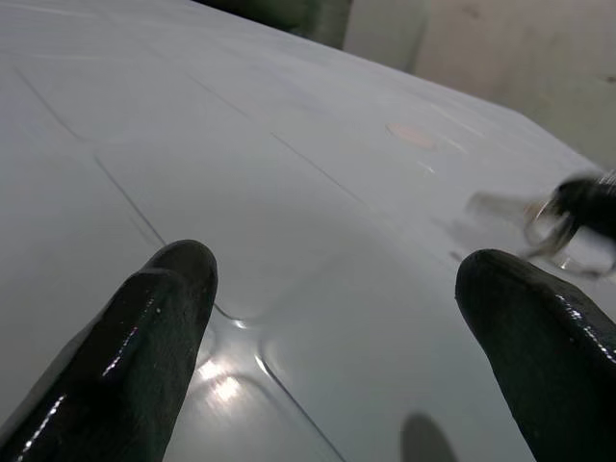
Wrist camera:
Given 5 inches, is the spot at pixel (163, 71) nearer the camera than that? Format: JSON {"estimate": false}
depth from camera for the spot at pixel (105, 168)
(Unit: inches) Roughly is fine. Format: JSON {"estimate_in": 6}
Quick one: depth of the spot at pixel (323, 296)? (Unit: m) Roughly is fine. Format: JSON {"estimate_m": 0.13}
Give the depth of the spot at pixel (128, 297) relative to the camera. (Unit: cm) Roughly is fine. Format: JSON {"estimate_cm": 7}
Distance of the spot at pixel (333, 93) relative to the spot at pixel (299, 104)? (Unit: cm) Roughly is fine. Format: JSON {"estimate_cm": 8}
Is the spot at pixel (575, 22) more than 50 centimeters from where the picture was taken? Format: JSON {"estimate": true}
